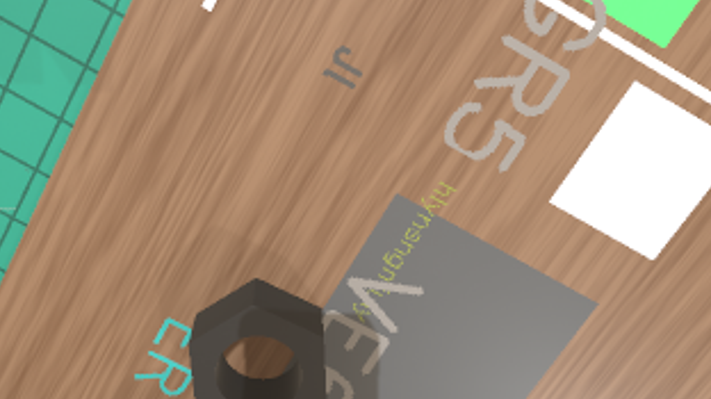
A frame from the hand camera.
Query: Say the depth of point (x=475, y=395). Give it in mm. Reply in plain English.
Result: It's about 228 millimetres away.
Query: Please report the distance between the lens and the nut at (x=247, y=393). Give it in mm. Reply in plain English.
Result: It's about 214 millimetres away.
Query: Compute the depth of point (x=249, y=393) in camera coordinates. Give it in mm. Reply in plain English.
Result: 215 millimetres or so.
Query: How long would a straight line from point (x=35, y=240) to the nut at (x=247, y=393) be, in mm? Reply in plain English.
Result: Estimated: 65 millimetres.
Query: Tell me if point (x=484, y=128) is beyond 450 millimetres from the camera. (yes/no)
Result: No.
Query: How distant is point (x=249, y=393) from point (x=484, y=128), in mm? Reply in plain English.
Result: Around 86 millimetres.
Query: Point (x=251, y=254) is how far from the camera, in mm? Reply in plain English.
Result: I'd estimate 212 millimetres.
